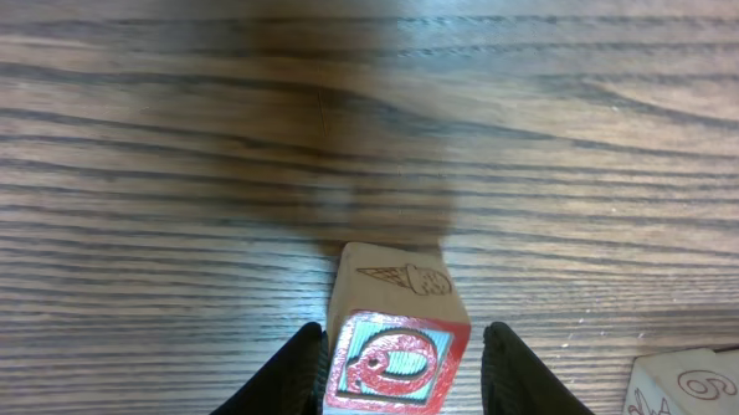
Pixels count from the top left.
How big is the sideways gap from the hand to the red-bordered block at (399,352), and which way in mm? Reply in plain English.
1 millimetre to the right, approximately.
